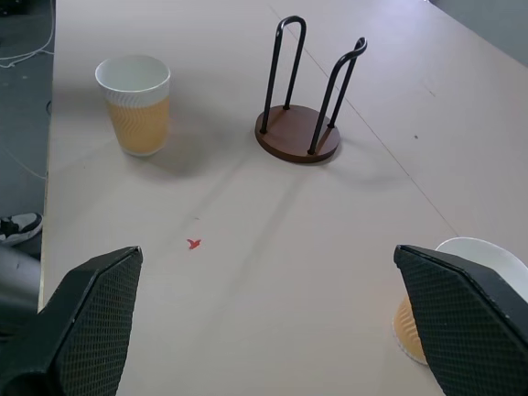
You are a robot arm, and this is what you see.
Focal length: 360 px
A card covers exactly one half of the image, left or right. Which half must it be if the cup is showing? Answer in JSON.
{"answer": "right"}
Would cropping away the right half of the photo leave the cup in it? Answer in JSON.
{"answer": "yes"}
